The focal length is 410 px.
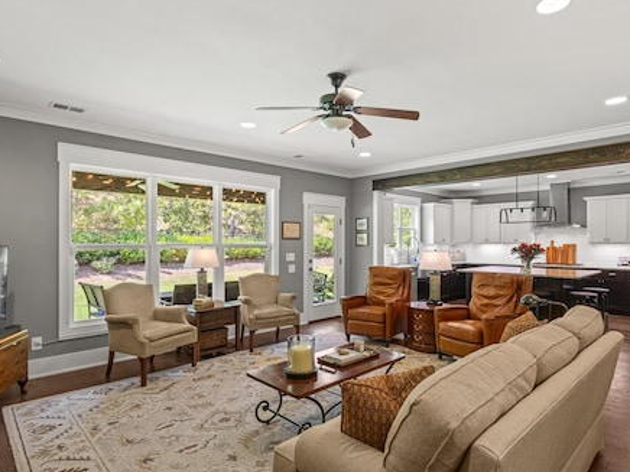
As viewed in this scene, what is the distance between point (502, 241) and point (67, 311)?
837 centimetres

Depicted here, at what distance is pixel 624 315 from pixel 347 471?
7787 millimetres

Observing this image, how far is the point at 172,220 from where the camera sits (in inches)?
207

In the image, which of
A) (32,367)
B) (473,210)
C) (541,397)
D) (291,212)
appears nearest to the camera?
(541,397)

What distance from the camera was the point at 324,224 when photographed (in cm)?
701

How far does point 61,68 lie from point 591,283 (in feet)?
27.9

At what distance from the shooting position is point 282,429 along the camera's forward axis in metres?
2.88

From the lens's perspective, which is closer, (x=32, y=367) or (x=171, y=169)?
(x=32, y=367)

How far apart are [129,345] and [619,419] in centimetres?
417

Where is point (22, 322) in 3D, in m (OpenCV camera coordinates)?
(-2.82, 0.85, 4.11)

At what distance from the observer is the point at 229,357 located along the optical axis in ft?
15.3

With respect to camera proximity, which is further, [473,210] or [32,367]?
[473,210]

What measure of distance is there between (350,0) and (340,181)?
5.02 m

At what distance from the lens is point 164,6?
2328mm

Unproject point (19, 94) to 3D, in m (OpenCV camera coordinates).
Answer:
(-2.55, -1.22, 3.73)

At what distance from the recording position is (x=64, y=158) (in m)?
4.40

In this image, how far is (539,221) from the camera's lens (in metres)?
8.34

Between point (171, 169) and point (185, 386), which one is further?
point (171, 169)

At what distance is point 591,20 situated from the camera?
2.30 meters

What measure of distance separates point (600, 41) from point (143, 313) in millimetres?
4610

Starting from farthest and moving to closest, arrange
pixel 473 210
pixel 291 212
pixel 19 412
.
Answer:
pixel 473 210 → pixel 291 212 → pixel 19 412

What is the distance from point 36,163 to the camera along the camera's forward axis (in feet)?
13.9

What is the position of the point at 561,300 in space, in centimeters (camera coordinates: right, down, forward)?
(413, 109, 650)
